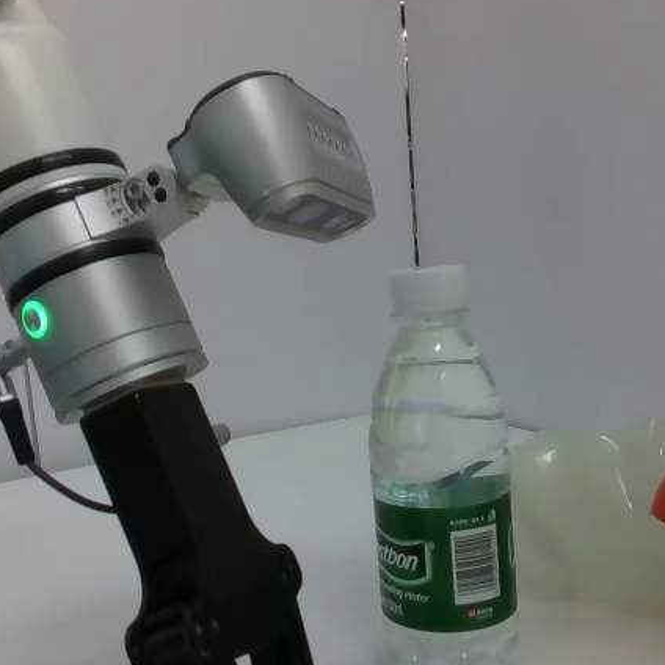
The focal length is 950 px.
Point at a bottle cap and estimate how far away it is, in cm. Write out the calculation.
Pixel: (422, 292)
Edges: (391, 294), (467, 288)
Apparent size = sqrt((467 - 391)**2 + (294 - 288)**2) = 76 px
Physical size ~ 3.2 cm
Depth = focal length * physical size / apparent size = 950 * 3.2 / 76 = 40.0 cm
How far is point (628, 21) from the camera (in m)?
0.707
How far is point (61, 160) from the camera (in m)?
0.321
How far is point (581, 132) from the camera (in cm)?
76.7
